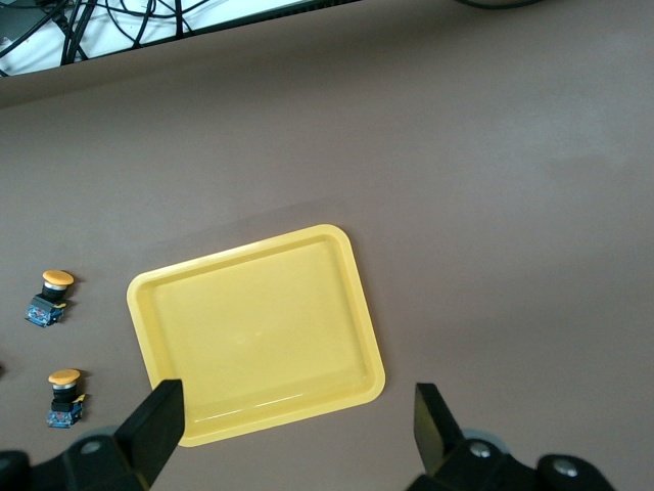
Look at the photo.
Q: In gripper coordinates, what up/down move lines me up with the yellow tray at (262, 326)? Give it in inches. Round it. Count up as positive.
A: -4
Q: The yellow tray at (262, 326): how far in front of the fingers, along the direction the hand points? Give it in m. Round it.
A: 0.42
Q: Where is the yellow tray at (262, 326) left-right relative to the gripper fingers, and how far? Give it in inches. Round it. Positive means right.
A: -3
